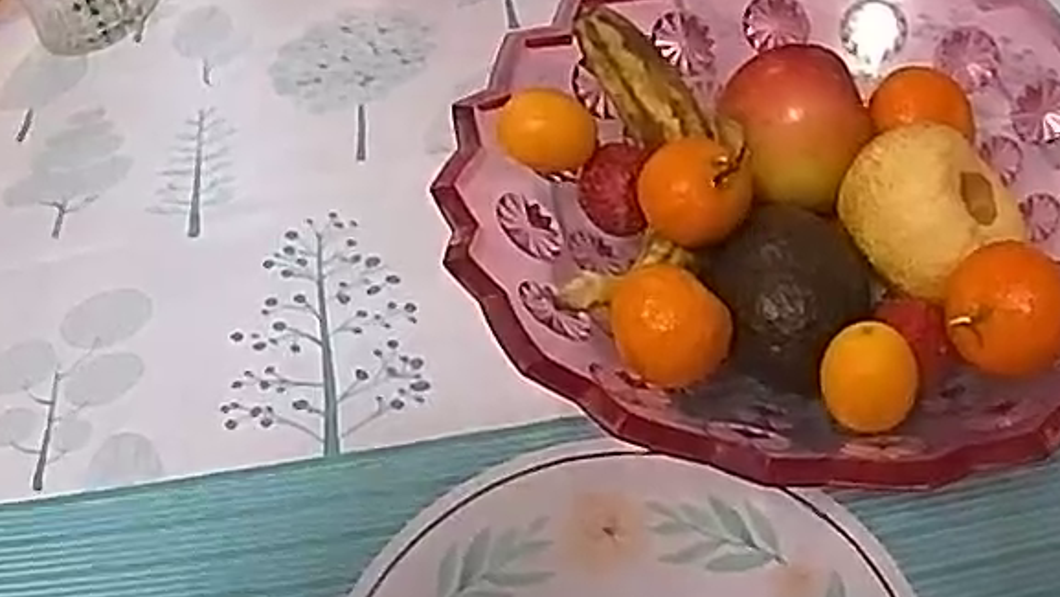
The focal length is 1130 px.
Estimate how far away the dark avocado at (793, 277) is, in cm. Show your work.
True size ≈ 6.1 cm
Edge pixels: (733, 365), (831, 223)
Size in pixels = sqrt((831 - 733)^2 + (365 - 223)^2) = 173 px
Distance from the camera = focal length * true size / size in pixels = 1130 * 6.1 / 173 = 39.8 cm
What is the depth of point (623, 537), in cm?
38.1
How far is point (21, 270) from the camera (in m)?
0.504
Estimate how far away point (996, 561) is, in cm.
35.5
